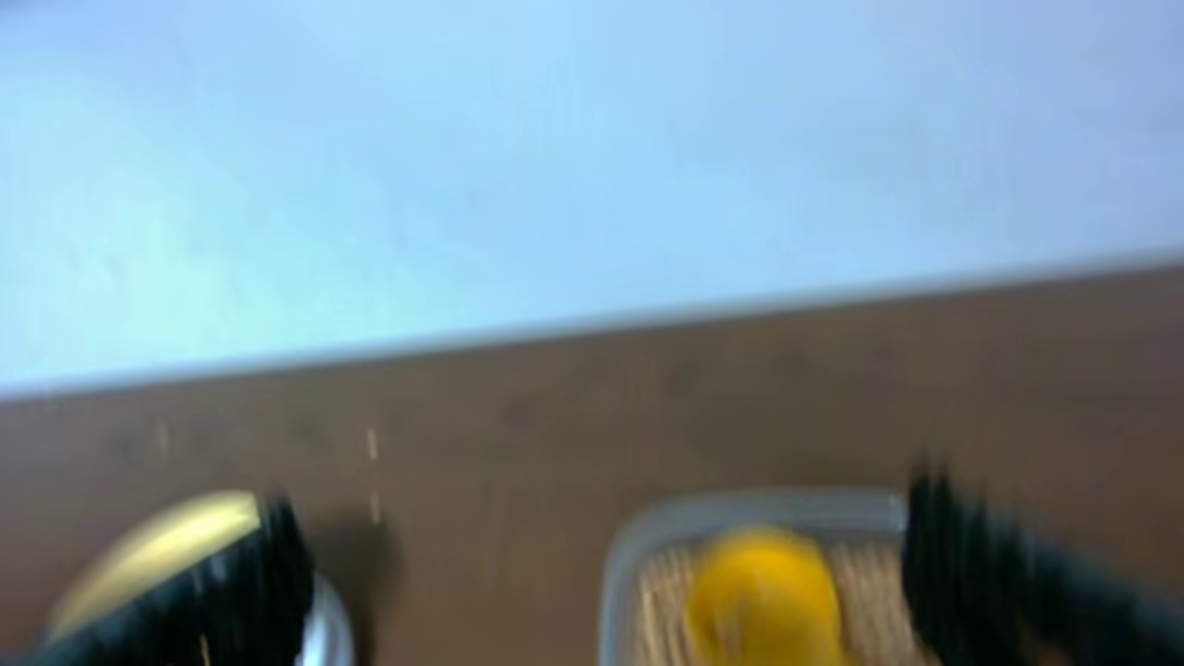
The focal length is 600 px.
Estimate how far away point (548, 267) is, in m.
0.540
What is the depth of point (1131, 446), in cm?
34.7
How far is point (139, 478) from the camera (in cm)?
51.3
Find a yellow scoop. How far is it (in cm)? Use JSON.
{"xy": [763, 600], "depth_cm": 25.6}
